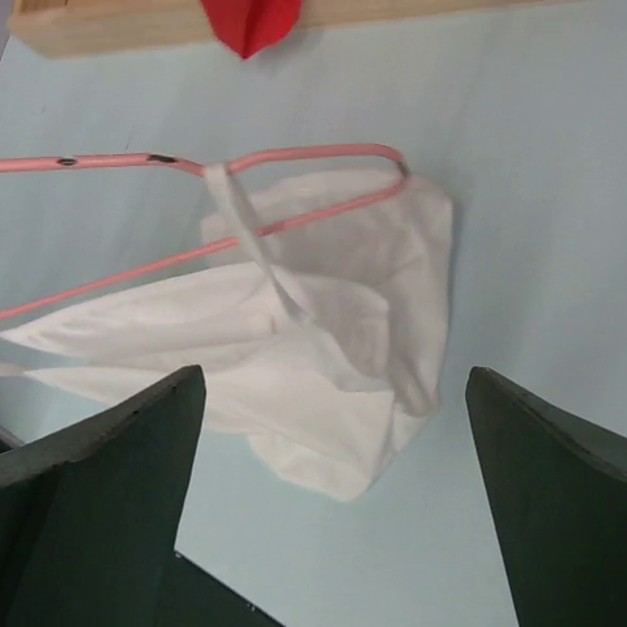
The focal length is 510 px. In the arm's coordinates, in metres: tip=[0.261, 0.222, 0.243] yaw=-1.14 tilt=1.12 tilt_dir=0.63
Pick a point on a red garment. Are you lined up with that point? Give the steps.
Red garment: pixel (247, 25)
Spot straight below the gripper: (463, 397)
Gap right in the image ≈ -0.136 m
Gap up in the image ≈ 0.286 m
Image right, in the arm's axes = (cos(yaw), sin(yaw)) = (cos(-1.14), sin(-1.14)) = (0.418, -0.909)
Image up, in the arm's axes = (-sin(yaw), cos(yaw)) = (0.909, 0.418)
Move = gap right × image right + gap up × image up = -0.136 × (0.418, -0.909) + 0.286 × (0.909, 0.418) = (0.203, 0.243) m
Target = tip + move = (0.261, 0.222) + (0.203, 0.243) = (0.464, 0.465) m
Distance to move = √(0.203² + 0.243²) = 0.317 m
Lined up (within 0.02 m)? 0.317 ≥ 0.02, so no
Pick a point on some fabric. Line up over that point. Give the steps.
Fabric: pixel (363, 301)
Spot straight below the gripper: (463, 397)
Gap right in the image ≈ -0.057 m
Gap up in the image ≈ 0.066 m
Image right, in the arm's axes = (cos(yaw), sin(yaw)) = (cos(-1.14), sin(-1.14)) = (0.418, -0.909)
Image up, in the arm's axes = (-sin(yaw), cos(yaw)) = (0.909, 0.418)
Move = gap right × image right + gap up × image up = -0.057 × (0.418, -0.909) + 0.066 × (0.909, 0.418) = (0.036, 0.079) m
Target = tip + move = (0.261, 0.222) + (0.036, 0.079) = (0.297, 0.301) m
Distance to move = √(0.036² + 0.079²) = 0.087 m
Lined up before moving (within 0.02 m)? 0.087 ≥ 0.02, so no
